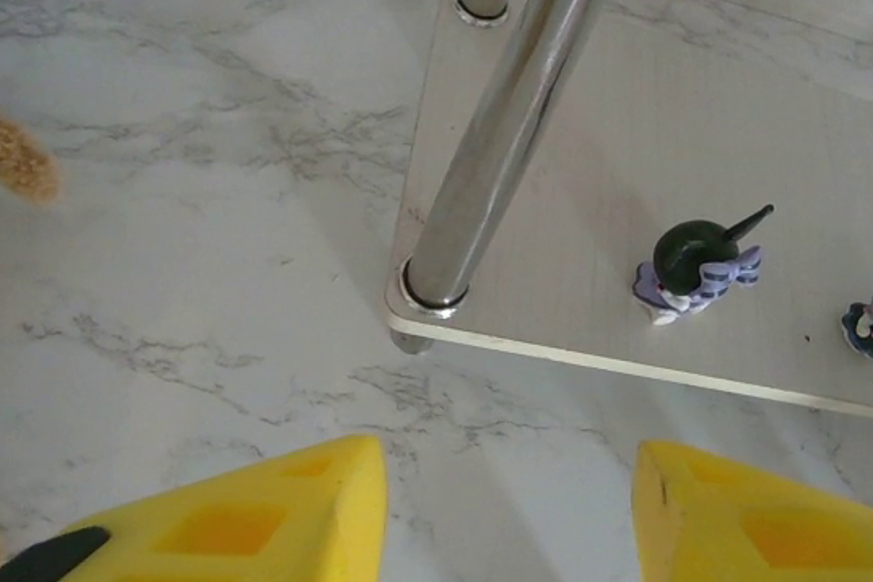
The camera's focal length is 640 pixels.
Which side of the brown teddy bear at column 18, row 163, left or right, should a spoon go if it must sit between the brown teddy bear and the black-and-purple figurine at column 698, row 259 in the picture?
Right.

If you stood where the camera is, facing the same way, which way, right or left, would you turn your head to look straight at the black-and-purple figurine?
Right.

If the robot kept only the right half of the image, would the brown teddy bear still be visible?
No.

